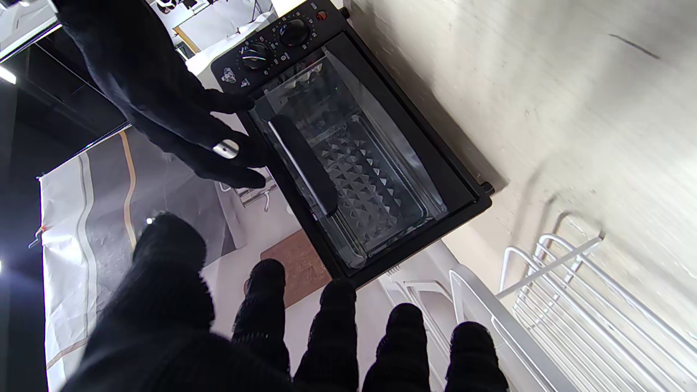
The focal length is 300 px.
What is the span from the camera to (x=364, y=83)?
350 mm

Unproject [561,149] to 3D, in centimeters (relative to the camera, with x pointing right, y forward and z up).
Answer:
(16.8, 21.7, 3.8)

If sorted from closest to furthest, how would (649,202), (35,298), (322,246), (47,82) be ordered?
(649,202) < (322,246) < (35,298) < (47,82)

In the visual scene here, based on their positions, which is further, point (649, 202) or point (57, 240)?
point (57, 240)

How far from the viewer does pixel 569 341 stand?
0.344m

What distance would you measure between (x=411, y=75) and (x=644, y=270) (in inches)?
11.71

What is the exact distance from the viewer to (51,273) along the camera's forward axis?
3.117ft

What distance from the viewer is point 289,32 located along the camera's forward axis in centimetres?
36.5

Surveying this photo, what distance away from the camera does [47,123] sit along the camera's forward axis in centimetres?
301.6

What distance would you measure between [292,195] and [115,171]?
3.348 feet

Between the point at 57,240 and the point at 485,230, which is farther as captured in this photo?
the point at 57,240

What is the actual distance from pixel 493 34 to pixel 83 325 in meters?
1.150

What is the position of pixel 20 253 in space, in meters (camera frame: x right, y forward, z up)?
(-2.327, 2.165, -0.385)

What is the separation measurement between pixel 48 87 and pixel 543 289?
4344 mm

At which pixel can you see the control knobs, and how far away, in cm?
(295,32), 36.5 cm

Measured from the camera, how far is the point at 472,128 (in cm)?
31.5

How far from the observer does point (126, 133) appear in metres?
1.099

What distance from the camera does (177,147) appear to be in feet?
0.757
